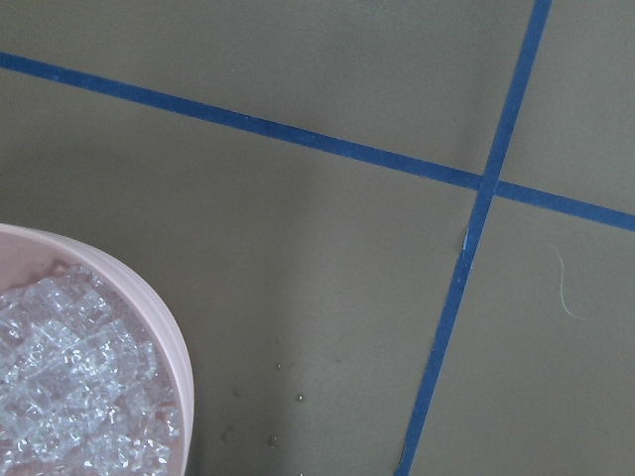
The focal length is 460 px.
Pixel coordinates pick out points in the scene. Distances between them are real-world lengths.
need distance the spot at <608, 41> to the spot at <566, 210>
Looks like 10.9 cm.
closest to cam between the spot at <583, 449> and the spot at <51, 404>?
The spot at <51, 404>, it seems.
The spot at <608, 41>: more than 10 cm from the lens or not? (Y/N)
Y
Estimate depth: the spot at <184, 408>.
The spot at <184, 408> sits about 21.9 cm away.
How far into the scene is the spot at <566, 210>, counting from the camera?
Looks like 29.8 cm.
